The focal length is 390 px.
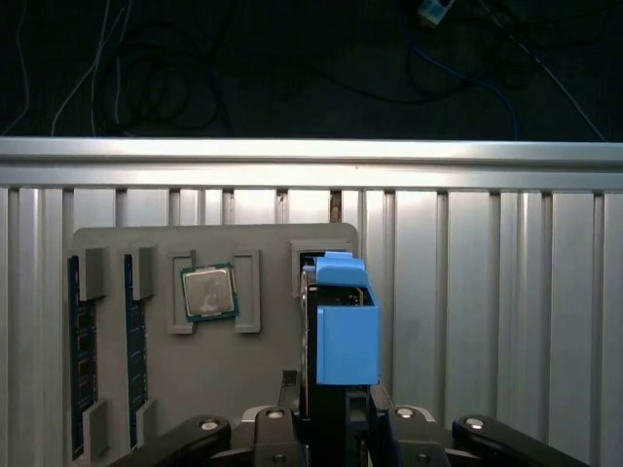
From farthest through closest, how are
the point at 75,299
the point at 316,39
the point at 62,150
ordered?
the point at 316,39 → the point at 62,150 → the point at 75,299

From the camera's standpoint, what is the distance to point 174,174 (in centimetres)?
28.7

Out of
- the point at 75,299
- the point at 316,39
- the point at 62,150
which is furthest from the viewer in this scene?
the point at 316,39

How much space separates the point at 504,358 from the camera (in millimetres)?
289

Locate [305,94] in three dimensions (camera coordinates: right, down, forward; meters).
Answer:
(-0.019, -0.425, 1.135)

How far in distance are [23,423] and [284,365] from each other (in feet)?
0.659

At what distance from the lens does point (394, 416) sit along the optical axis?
11.0 centimetres

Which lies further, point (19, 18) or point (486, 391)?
point (19, 18)

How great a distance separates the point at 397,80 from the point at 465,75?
204 mm

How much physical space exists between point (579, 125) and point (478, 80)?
1.092 feet

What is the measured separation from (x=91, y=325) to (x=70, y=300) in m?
0.029

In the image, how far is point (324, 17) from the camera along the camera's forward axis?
3.699ft

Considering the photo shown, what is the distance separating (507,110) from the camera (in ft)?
3.726

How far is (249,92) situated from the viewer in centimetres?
113.5

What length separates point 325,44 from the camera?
1.130m

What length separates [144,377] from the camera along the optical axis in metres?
0.273

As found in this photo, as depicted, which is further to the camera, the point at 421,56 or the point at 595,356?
the point at 421,56

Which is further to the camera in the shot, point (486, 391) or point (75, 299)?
point (486, 391)

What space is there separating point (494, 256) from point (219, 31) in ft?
3.698

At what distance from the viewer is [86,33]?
114.0 cm

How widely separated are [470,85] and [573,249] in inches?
39.47

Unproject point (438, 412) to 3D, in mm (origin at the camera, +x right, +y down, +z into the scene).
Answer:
(96, 131, 289)

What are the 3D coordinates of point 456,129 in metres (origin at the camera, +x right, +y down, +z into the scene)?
(0.430, -0.323, 1.139)
